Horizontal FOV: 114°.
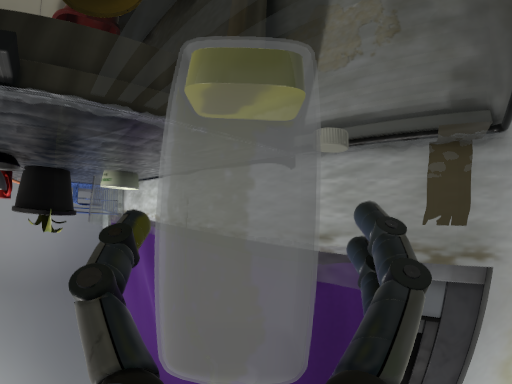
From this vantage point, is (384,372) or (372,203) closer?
(384,372)

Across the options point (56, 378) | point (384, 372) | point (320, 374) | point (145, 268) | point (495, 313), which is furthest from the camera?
point (56, 378)

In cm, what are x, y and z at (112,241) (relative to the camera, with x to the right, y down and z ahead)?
(-5.7, 2.0, 9.0)

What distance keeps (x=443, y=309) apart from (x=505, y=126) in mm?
206

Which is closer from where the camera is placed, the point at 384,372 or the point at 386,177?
the point at 384,372

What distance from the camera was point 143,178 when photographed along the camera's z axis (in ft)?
2.39

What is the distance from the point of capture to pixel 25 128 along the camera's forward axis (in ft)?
0.66

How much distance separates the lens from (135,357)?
0.160 feet

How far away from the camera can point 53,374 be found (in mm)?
856

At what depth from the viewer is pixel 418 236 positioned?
0.703 feet

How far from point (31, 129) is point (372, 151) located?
15.18 inches

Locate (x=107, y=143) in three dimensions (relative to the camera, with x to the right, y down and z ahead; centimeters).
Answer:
(-19.3, -6.3, 29.2)

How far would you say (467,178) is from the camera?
0.596ft

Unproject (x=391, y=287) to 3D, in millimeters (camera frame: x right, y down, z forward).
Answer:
(38, 27, 62)

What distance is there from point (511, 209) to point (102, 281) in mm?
288

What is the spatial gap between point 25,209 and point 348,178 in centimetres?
68.3

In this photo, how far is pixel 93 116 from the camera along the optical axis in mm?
191

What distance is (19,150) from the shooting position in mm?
308

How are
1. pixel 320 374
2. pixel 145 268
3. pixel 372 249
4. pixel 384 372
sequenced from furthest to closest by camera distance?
pixel 145 268, pixel 320 374, pixel 372 249, pixel 384 372

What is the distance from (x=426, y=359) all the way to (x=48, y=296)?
1.50 m

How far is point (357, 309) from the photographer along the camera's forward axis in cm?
25.7

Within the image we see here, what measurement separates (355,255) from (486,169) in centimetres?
18.1
